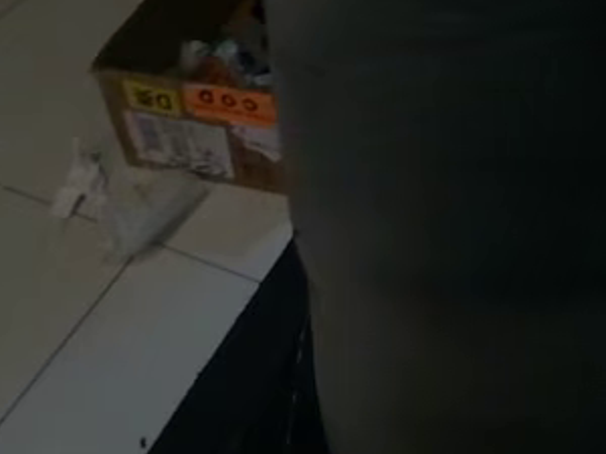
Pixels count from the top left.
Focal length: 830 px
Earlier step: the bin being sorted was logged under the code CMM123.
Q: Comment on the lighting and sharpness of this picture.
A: The picture is dark and rather blurry.
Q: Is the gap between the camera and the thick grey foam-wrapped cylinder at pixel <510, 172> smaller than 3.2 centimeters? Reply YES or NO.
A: NO
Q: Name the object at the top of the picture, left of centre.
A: An open cardboard box
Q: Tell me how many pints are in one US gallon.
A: 8 pints
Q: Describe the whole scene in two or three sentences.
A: A large, dark grey rounded object fills most of the right side of the view. Behind it, an open cardboard box with labels and assorted contents sits on a pale tiled floor. Some crumpled, pale wrapping or litter lies on the tiles to the left of the box.
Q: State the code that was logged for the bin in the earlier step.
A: CMM123
